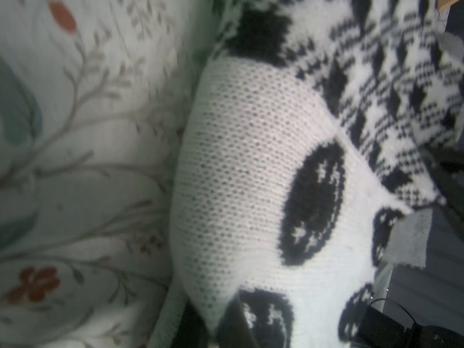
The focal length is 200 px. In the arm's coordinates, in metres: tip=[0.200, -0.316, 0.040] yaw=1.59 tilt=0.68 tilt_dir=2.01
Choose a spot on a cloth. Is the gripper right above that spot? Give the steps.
Cloth: at (333, 85)
Where the gripper would land: (184, 256)
Error right in the image ≈ 0.057 m
Error up in the image ≈ 0.088 m
Image right, in the arm's axes = (cos(yaw), sin(yaw)) = (cos(1.59), sin(1.59)) = (-0.019, 1.000)
Image up, in the arm's axes = (-sin(yaw), cos(yaw)) = (-1.000, -0.019)
Move = error right × image right + error up × image up = 0.057 × (-0.019, 1.000) + 0.088 × (-1.000, -0.019) = (-0.089, 0.055) m
New position = tip + move = (0.200, -0.316) + (-0.089, 0.055) = (0.111, -0.261) m
Distance to move = √((-0.089)² + 0.055²) = 0.105 m
Lined up (within 0.02 m)? 0.105 ≥ 0.02, so no
